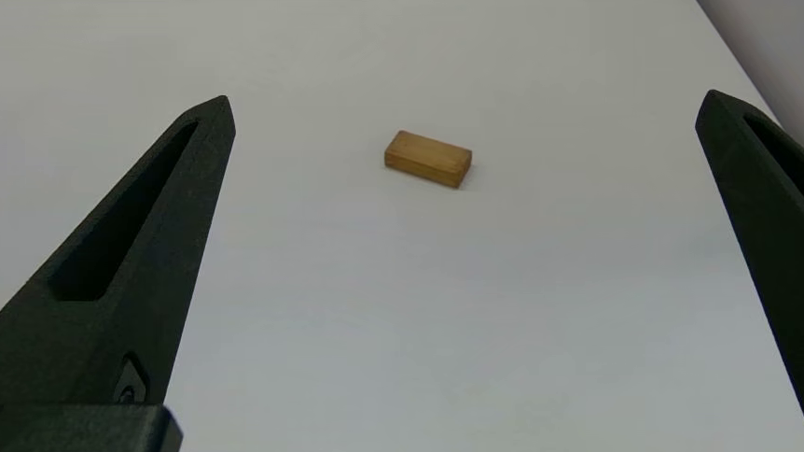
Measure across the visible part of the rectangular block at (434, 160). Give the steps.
Physical span ≈ 6.3 cm
Endpoints: (387, 146), (468, 171)
Span in the image = √((468 - 387)² + (171 - 146)²) = 85 px
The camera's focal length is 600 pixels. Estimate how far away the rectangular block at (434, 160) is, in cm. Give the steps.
Distance = focal length × physical span / span in the image = 600 × 6.3 / 85 = 44.5 cm
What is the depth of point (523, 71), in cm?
54.8
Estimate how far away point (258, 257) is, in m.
0.387
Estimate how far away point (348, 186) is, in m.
0.437
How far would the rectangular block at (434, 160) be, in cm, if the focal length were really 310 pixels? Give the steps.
Distance = focal length × physical span / span in the image = 310 × 6.3 / 85 = 23.0 cm
